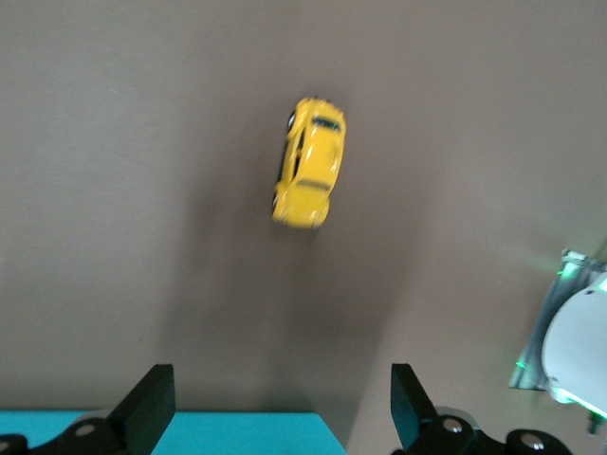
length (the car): 4.2 inches
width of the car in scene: 1.9 inches
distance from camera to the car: 11.3 inches
